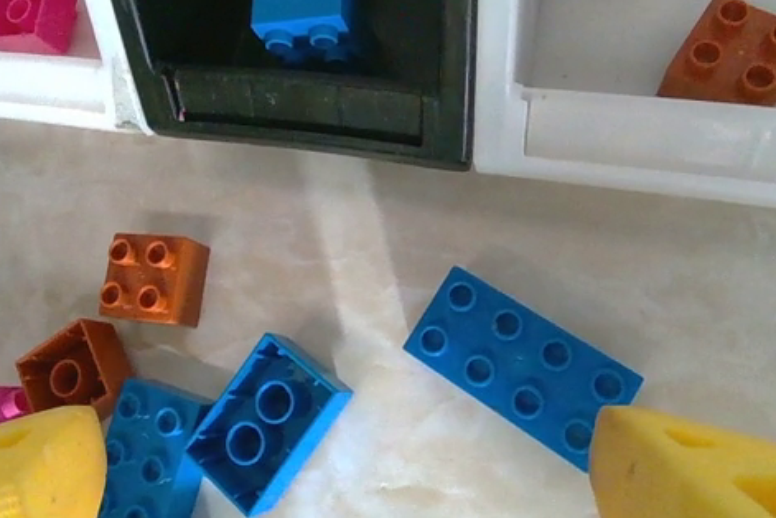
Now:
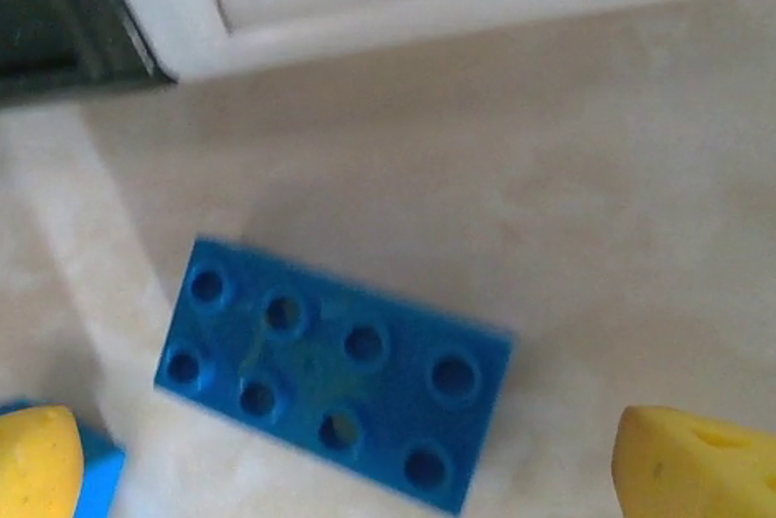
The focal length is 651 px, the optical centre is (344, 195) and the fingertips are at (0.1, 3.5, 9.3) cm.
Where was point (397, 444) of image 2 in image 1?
[563, 420]
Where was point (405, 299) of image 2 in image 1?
[577, 337]
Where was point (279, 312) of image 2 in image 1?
[502, 322]
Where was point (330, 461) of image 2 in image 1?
[510, 422]
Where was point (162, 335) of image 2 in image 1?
[396, 321]
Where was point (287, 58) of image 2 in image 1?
[549, 178]
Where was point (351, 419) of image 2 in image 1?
[536, 398]
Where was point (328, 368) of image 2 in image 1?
[528, 364]
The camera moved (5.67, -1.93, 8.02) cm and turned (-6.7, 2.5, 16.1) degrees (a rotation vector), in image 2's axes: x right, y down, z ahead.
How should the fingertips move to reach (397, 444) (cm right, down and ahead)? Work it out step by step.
In image 1: (563, 420)
Lens distortion: small
With the camera's turn undone = (563, 420) rotated by (6.7, -2.5, -16.1) degrees = (568, 274)
Disparity in x = 568 - 397 = 171 px
Pixels from centre = 568 - 344 = 224 px
Depth = (focal length * move right - pixels from centre * move ahead) / disparity = (651 * 5.67 - 224 * 8.02) / 171 = (3691.17 - 1796.48) / 171 = 1894.69 / 171 = 11.1 cm
Right of the camera = (x - centre x) * depth / focal length = (397 - 344) * 11.1 / 651 = 0.9 cm
Down from the camera = (y - centre y) * depth / focal length = (444 - 195) * 11.1 / 651 = 4.2 cm
From the fingertips = (right, down, depth) - fingertips = (0.9, 4.2, 11.1) - (0.1, 3.5, 9.3) = (0.8, 0.7, 1.8) cm
Between the fingers? maybe
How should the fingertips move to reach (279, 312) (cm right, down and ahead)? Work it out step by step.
In image 1: (502, 322)
Lens distortion: small
With the camera's turn undone = (502, 322) rotated by (6.7, -2.5, -16.1) degrees = (489, 201)
Disparity in x = 489 - 279 = 210 px
Pixels from centre = 489 - 344 = 145 px
Depth = (focal length * move right - pixels from centre * move ahead) / disparity = (651 * 5.67 - 145 * 8.02) / 210 = (3691.17 - 1162.9) / 210 = 2528.27 / 210 = 12.0 cm
Right of the camera = (x - centre x) * depth / focal length = (279 - 344) * 12.0 / 651 = -1.2 cm
Down from the camera = (y - centre y) * depth / focal length = (312 - 195) * 12.0 / 651 = 2.2 cm
From the fingertips = (right, down, depth) - fingertips = (-1.2, 2.2, 12.0) - (0.1, 3.5, 9.3) = (-1.3, -1.3, 2.7) cm
Between the fingers? no
